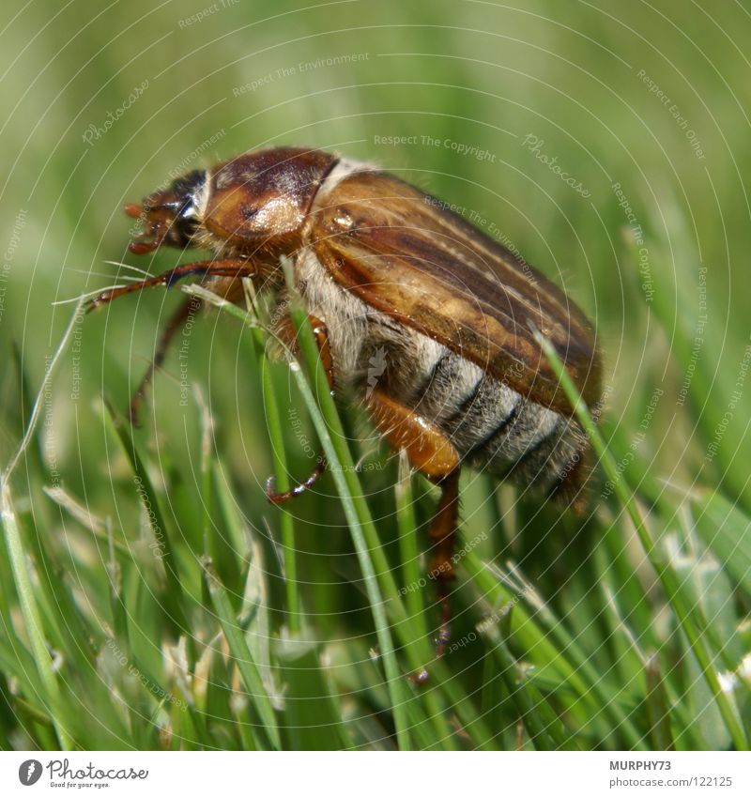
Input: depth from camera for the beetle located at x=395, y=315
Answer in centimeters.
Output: 4 cm
